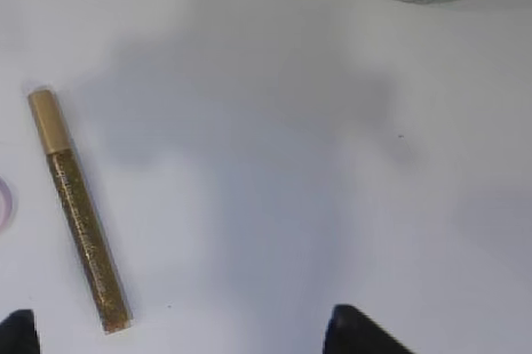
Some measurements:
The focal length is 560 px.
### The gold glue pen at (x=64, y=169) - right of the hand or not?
No

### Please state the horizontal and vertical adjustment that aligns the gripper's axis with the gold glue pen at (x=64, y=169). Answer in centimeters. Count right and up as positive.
-5.5, -2.8

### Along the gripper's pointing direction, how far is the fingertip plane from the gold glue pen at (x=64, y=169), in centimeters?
16.8

